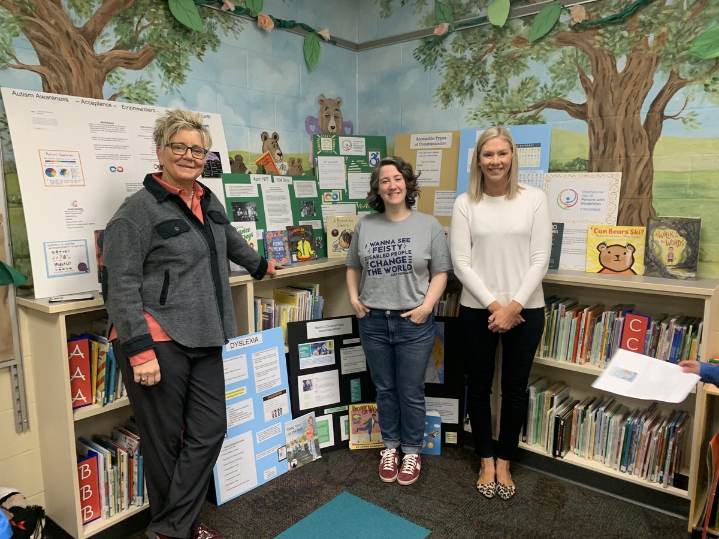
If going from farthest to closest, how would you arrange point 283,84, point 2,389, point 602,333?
point 283,84
point 602,333
point 2,389

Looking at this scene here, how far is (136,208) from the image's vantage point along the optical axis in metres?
1.67

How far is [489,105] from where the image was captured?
9.56ft

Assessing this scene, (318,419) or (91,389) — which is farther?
(318,419)

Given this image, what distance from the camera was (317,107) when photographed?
3266 millimetres

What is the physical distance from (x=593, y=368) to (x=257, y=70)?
2.37 m

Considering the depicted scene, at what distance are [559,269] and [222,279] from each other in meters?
1.68

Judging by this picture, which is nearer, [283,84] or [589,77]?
[589,77]

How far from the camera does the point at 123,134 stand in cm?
216

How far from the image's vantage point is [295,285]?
293 centimetres

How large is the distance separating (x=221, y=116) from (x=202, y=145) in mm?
1044

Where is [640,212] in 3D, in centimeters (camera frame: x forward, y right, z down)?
(246, 136, -28)

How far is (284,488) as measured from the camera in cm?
240

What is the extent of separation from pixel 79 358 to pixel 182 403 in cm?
47

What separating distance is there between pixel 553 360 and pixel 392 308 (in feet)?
2.83

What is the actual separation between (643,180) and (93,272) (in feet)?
8.22

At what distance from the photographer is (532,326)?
221 centimetres

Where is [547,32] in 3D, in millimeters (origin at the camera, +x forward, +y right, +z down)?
(2656, 985, -1238)

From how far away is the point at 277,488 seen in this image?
2.39m

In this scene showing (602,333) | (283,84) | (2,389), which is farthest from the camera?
(283,84)

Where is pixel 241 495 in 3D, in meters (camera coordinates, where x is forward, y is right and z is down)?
(2.34, -0.54, 1.04)

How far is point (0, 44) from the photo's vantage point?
191cm

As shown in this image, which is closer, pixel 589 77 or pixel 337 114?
pixel 589 77
